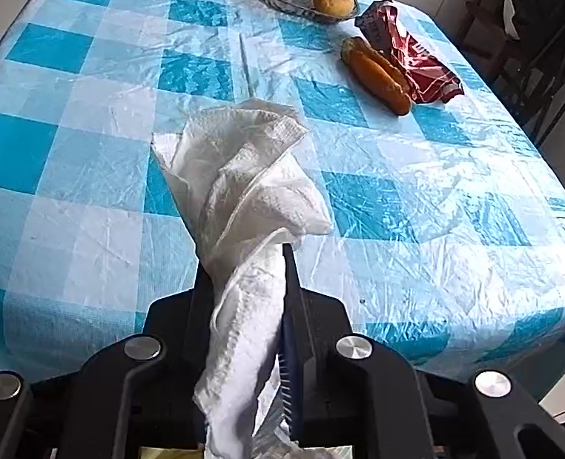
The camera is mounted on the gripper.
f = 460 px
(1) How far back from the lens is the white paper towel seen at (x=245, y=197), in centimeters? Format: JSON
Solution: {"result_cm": 11.2}
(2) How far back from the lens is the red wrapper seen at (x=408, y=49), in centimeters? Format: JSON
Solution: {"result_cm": 42.9}
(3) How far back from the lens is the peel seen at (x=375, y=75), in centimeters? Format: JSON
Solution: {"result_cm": 37.0}
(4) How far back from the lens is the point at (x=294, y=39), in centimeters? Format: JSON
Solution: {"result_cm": 40.5}
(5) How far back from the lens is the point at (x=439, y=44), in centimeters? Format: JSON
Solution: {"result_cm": 53.0}
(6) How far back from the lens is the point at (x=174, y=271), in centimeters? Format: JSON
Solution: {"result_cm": 20.2}
